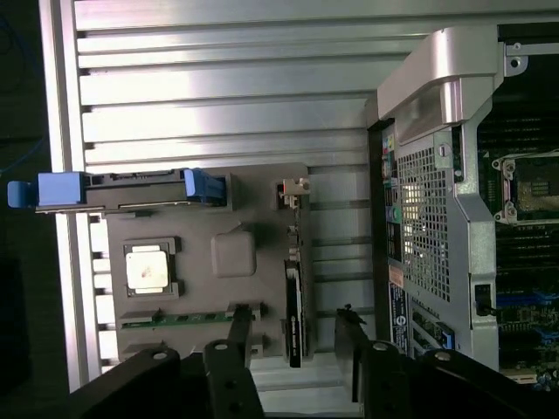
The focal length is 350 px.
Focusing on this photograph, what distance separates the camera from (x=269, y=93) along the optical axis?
37.5 centimetres

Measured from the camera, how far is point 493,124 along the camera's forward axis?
1.170 ft

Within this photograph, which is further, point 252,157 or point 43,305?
point 43,305

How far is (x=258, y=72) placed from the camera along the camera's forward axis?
1.226ft

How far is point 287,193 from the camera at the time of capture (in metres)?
0.251

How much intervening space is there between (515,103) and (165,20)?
383 millimetres

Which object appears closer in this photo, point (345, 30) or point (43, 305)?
point (345, 30)

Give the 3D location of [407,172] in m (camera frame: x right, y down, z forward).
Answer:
(0.113, -0.036, 0.301)

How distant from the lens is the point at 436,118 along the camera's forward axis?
23.6 cm

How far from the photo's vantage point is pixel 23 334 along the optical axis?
1237 mm

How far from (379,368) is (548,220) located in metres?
0.376

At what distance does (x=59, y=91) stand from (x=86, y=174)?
0.708 feet

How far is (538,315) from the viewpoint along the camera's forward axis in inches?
14.39

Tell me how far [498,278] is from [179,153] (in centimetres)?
36.8

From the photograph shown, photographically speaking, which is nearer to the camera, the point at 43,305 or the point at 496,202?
the point at 496,202

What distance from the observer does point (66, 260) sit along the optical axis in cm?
37.1

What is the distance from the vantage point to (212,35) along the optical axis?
37.2 cm

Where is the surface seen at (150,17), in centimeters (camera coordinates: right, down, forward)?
(-13.9, -21.4, 37.0)

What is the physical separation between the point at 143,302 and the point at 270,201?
0.174 metres

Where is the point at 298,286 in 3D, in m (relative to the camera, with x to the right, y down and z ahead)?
(0.017, 0.063, 0.298)

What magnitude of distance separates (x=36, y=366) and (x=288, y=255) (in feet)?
4.422
